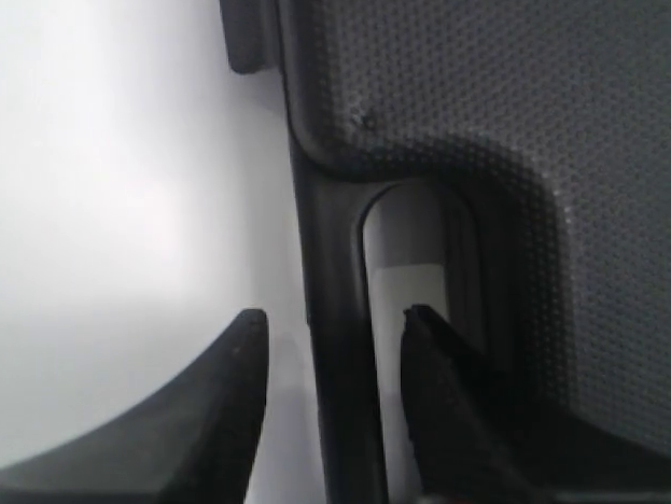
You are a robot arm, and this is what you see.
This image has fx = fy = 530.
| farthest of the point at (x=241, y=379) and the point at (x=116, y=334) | The point at (x=116, y=334). |
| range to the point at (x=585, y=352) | 10.5 cm. |
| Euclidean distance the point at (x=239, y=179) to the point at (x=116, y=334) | 5.6 cm. |
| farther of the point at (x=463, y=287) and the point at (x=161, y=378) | The point at (x=161, y=378). |
